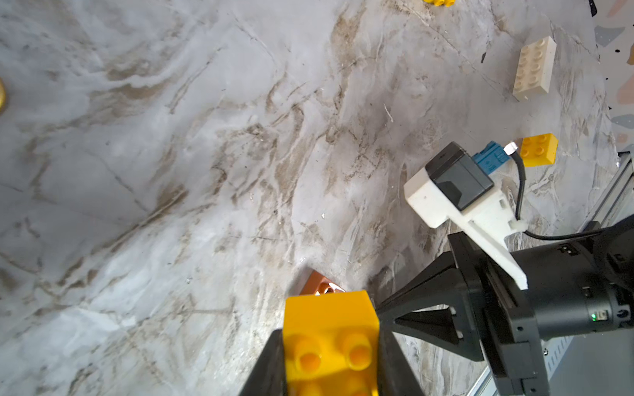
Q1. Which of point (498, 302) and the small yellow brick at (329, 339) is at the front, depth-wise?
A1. The small yellow brick at (329, 339)

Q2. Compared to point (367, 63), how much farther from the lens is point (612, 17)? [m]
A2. 0.201 m

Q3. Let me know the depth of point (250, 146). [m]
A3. 0.190 m

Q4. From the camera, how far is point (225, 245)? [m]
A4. 0.184 m

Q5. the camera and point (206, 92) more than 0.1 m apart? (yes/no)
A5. Yes

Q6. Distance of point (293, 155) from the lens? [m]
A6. 0.203 m

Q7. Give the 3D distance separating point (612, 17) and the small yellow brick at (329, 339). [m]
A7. 0.716 m

